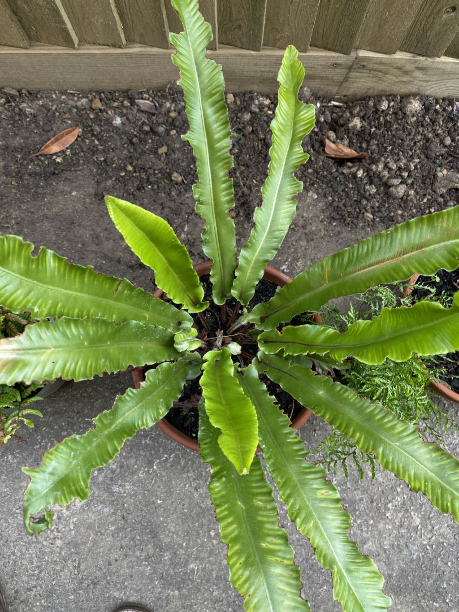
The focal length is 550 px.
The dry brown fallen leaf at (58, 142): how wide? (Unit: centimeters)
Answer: 2.6
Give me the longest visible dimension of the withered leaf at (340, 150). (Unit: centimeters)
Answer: 7.3
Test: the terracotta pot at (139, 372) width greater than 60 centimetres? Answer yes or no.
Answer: No.
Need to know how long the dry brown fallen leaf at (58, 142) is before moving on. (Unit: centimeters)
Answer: 9.1
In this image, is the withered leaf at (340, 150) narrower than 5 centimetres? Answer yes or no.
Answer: Yes.
